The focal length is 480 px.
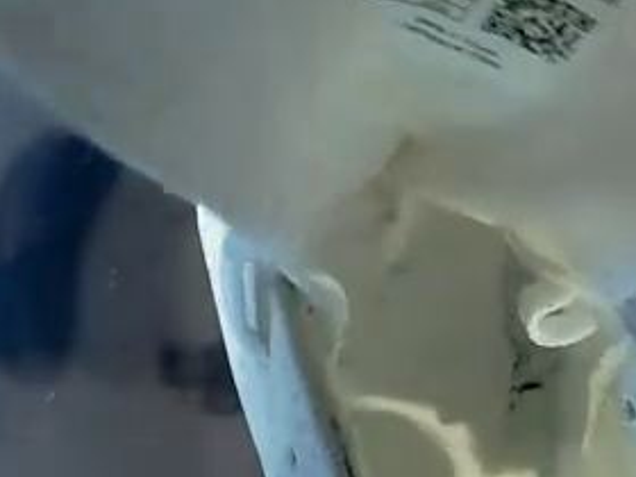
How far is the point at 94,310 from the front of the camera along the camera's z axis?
0.19 m

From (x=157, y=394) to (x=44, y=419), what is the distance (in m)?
0.07

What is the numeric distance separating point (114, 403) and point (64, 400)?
2.9 centimetres

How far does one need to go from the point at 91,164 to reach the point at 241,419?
123 millimetres

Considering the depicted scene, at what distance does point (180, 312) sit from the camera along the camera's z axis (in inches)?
7.10

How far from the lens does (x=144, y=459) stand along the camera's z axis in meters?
0.18

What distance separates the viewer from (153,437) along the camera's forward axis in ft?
0.60

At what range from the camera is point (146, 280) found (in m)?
0.18

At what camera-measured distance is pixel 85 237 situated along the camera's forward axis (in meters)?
0.19

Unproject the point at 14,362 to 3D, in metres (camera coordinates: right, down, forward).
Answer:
(-0.147, 0.055, 0.194)

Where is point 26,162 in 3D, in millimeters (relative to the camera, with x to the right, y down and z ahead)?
(-134, -40, 192)

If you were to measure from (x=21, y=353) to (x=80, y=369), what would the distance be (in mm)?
37

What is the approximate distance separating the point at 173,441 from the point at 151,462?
17 mm

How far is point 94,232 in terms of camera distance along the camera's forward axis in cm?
18.6

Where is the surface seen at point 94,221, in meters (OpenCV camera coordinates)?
(-0.093, -0.010, 0.186)

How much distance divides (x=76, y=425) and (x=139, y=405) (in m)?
0.04

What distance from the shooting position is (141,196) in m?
0.18

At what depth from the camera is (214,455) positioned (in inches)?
7.03
